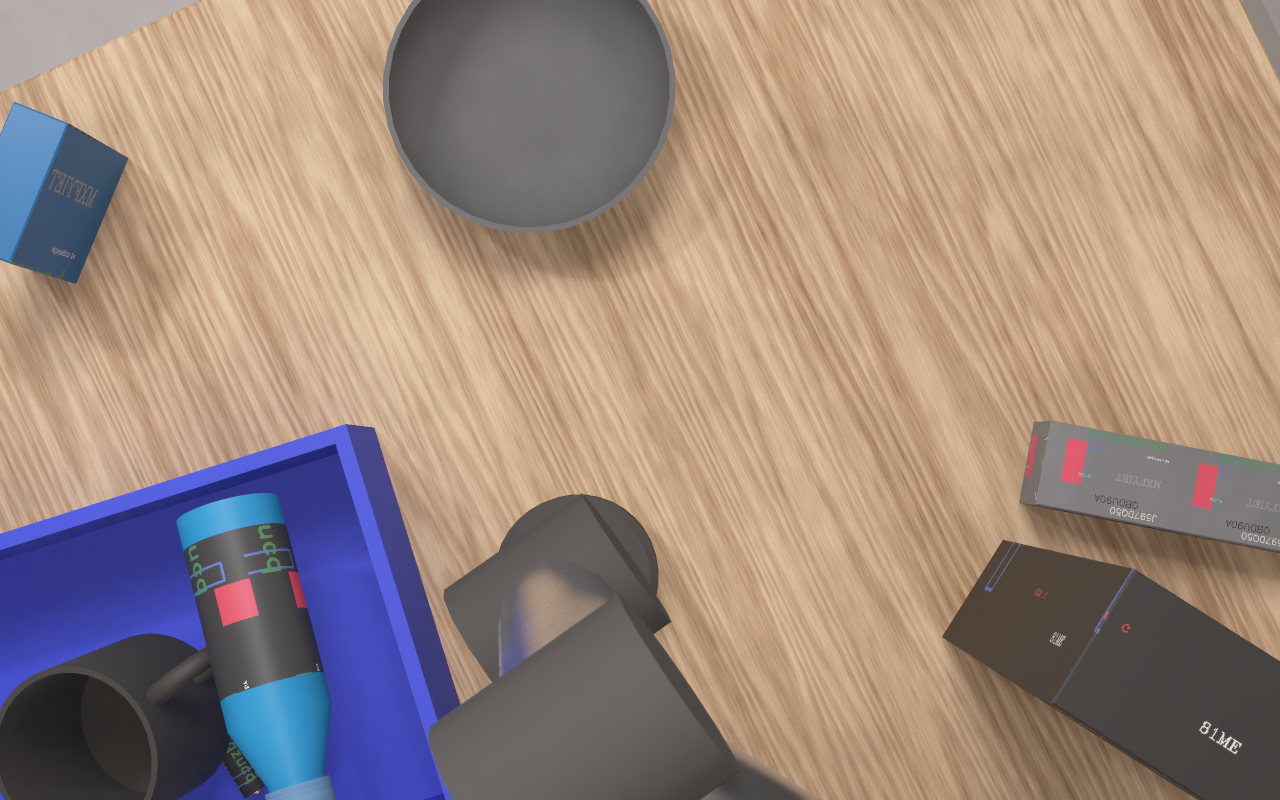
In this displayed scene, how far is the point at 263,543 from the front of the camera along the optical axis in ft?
2.318

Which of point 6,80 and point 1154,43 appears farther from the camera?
point 6,80

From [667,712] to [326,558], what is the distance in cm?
41.4

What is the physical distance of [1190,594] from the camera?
0.798 metres

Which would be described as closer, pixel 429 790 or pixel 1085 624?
pixel 1085 624

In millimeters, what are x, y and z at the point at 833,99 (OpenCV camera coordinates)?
(102, -159, 810)

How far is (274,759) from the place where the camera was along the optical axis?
2.253ft

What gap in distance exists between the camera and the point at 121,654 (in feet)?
2.430

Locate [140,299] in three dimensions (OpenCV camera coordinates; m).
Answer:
(-0.264, -0.053, 0.809)

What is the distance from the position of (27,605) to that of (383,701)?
0.193 metres

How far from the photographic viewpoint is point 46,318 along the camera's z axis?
80.9 centimetres

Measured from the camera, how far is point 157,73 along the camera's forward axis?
32.05 inches

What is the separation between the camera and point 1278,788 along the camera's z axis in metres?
0.576

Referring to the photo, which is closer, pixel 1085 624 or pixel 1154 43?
pixel 1085 624

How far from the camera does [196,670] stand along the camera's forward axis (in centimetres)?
71.4

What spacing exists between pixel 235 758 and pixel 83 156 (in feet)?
1.026

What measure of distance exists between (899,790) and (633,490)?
0.208 m
